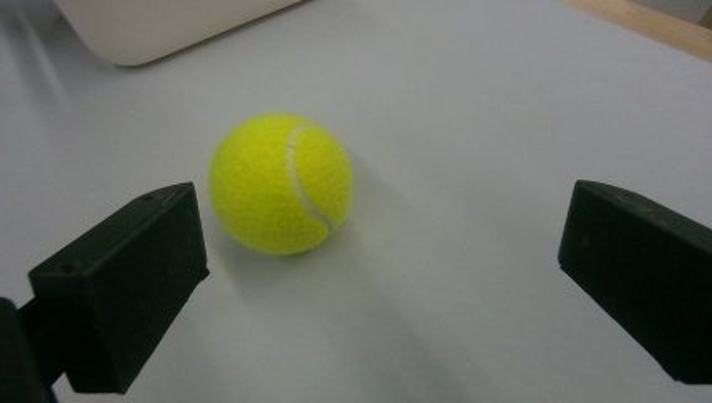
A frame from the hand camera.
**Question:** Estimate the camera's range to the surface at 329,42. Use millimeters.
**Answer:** 312

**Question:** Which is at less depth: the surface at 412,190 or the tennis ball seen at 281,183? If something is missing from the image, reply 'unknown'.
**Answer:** tennis ball seen at 281,183

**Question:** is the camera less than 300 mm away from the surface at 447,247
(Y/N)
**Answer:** Y

